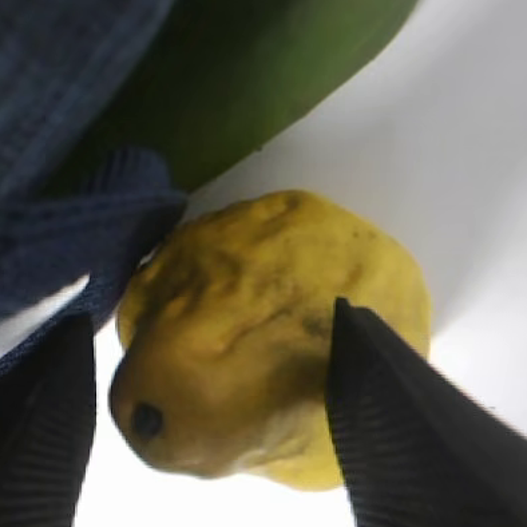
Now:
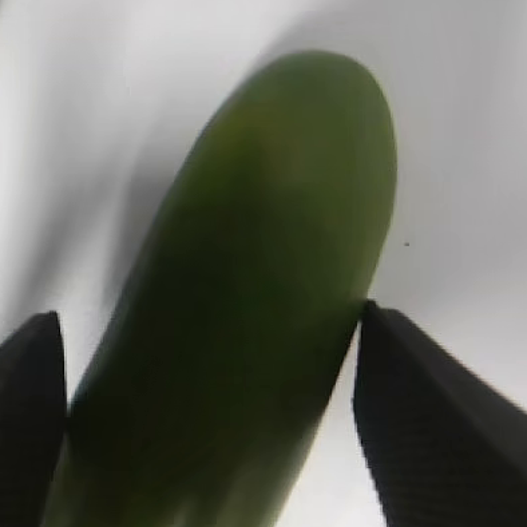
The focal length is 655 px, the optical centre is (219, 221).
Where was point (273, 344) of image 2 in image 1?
[276, 49]
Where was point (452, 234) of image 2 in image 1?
[429, 60]
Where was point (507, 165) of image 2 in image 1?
[490, 21]
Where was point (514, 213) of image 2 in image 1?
[479, 60]
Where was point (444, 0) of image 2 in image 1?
out of view
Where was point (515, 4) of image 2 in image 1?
out of view
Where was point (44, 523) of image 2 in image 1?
on the gripper
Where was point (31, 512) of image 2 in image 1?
on the gripper
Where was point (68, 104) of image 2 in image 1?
out of view
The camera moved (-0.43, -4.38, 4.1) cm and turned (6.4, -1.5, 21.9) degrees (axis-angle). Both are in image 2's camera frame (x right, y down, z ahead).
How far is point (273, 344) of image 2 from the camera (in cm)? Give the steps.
Match in image 1: (276, 49)
Lens distortion: small
Corrected for the turn = (276, 49) rotated by (-6.4, 1.5, -21.9) degrees = (238, 112)
Shift in y = 112 − 344 = -232 px
Pixels from centre = 112 − 221 = -109 px
Depth = (focal length × move down − pixels from centre × move ahead) ÷ shift = (655 × (-4.38) − (-109) × 4.1) ÷ (-232) = (-2868.9 − (-446.9)) ÷ (-232) = -2422 ÷ (-232) = 10.4 cm
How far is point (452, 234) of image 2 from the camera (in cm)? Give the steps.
Match in image 1: (429, 60)
Lens distortion: small
Corrected for the turn = (429, 60) rotated by (-6.4, 1.5, -21.9) degrees = (381, 65)
Shift in y = 65 − 234 = -169 px
Pixels from centre = 65 − 221 = -156 px
Depth = (focal length × move down − pixels from centre × move ahead) ÷ shift = (655 × (-4.38) − (-156) × 4.1) ÷ (-169) = (-2868.9 − (-639.6)) ÷ (-169) = -2229.3 ÷ (-169) = 13.2 cm
